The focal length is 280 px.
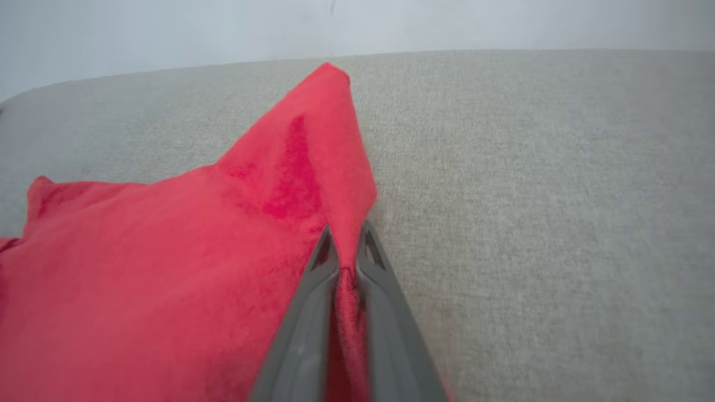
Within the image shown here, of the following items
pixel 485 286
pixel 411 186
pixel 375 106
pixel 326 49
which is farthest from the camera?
pixel 326 49

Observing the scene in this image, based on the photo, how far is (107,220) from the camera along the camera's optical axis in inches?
5.66

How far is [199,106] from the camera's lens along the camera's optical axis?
245mm

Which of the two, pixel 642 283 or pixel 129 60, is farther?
pixel 129 60

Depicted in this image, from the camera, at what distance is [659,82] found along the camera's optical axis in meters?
0.189

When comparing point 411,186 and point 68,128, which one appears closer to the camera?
point 411,186

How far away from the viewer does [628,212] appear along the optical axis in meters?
0.128

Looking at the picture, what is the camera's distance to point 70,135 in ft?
0.824

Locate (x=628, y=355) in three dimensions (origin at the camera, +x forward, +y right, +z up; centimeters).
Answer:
(9.7, 10.1, -5.0)

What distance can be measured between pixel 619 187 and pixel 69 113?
487 mm

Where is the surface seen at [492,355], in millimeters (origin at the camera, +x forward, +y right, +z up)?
(104, 52, -51)

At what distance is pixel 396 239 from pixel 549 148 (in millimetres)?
108

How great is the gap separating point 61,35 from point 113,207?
25.91 inches

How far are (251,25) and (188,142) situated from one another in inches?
13.57

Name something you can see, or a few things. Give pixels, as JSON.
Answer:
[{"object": "cloth", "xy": [167, 268]}]

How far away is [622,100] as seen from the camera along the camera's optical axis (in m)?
0.180

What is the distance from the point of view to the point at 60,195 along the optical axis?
15.9 centimetres

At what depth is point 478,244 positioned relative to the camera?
0.423 ft
